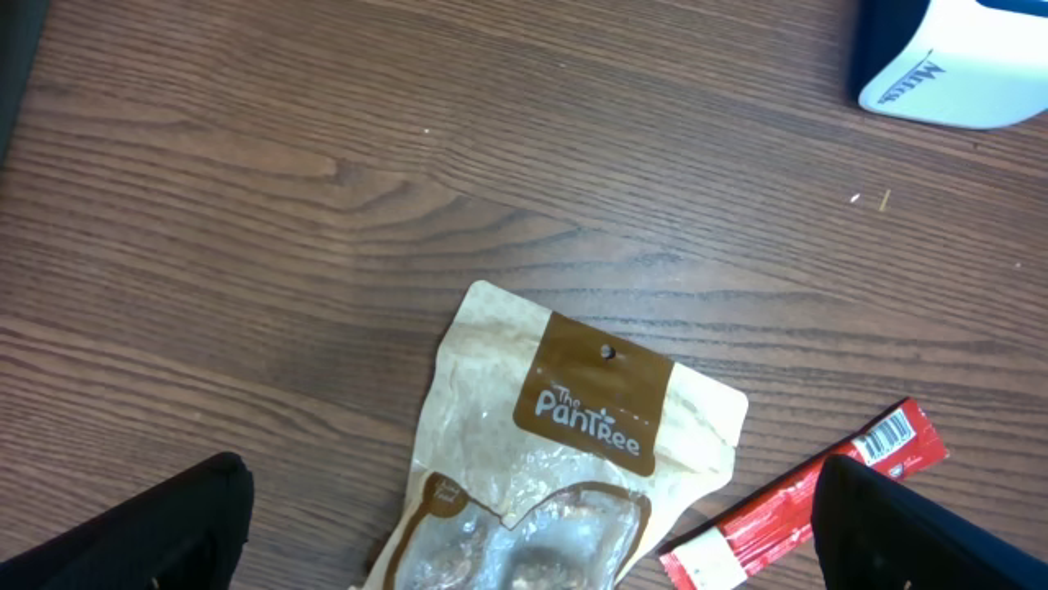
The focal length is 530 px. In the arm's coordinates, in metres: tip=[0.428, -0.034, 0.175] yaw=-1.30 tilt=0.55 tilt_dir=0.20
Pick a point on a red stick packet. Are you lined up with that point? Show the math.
Red stick packet: pixel (804, 490)
Spot straight below the gripper: (508, 398)
Error right in the picture ~ 0.048 m
Error up in the picture ~ 0.001 m
Picture right, in the arm's axes = (cos(yaw), sin(yaw)) = (cos(-1.30), sin(-1.30)) = (0.267, -0.964)
Picture up, in the arm's axes = (-sin(yaw), cos(yaw)) = (0.964, 0.267)
Move = error right * picture right + error up * picture up = 0.048 * (0.267, -0.964) + 0.001 * (0.964, 0.267) = (0.014, -0.046) m
Target = tip + move = (0.428, -0.034) + (0.014, -0.046) = (0.442, -0.080) m
Length of the move = sqrt(0.014**2 + (-0.046)**2) = 0.048 m
Lined up (within 0.02 m)? 0.048 >= 0.02, so no
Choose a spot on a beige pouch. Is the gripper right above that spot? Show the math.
Beige pouch: pixel (593, 408)
Spot straight below the gripper: (508, 398)
Error right in the picture ~ 0.040 m
Error up in the picture ~ -0.005 m
Picture right, in the arm's axes = (cos(yaw), sin(yaw)) = (cos(-1.30), sin(-1.30)) = (0.267, -0.964)
Picture up, in the arm's axes = (-sin(yaw), cos(yaw)) = (0.964, 0.267)
Move = error right * picture right + error up * picture up = 0.040 * (0.267, -0.964) + (-0.005) * (0.964, 0.267) = (0.006, -0.040) m
Target = tip + move = (0.428, -0.034) + (0.006, -0.040) = (0.434, -0.074) m
Length of the move = sqrt(0.006**2 + (-0.040)**2) = 0.040 m
Lined up (within 0.02 m)? 0.040 >= 0.02, so no
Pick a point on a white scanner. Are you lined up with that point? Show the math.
White scanner: pixel (960, 74)
Spot straight below the gripper: (508, 398)
Error right in the picture ~ 0.213 m
Error up in the picture ~ 0.157 m
Picture right, in the arm's axes = (cos(yaw), sin(yaw)) = (cos(-1.30), sin(-1.30)) = (0.267, -0.964)
Picture up, in the arm's axes = (-sin(yaw), cos(yaw)) = (0.964, 0.267)
Move = error right * picture right + error up * picture up = 0.213 * (0.267, -0.964) + 0.157 * (0.964, 0.267) = (0.208, -0.163) m
Target = tip + move = (0.428, -0.034) + (0.208, -0.163) = (0.636, -0.197) m
Length of the move = sqrt(0.208**2 + (-0.163)**2) = 0.264 m
Lined up (within 0.02 m)? 0.264 >= 0.02, so no
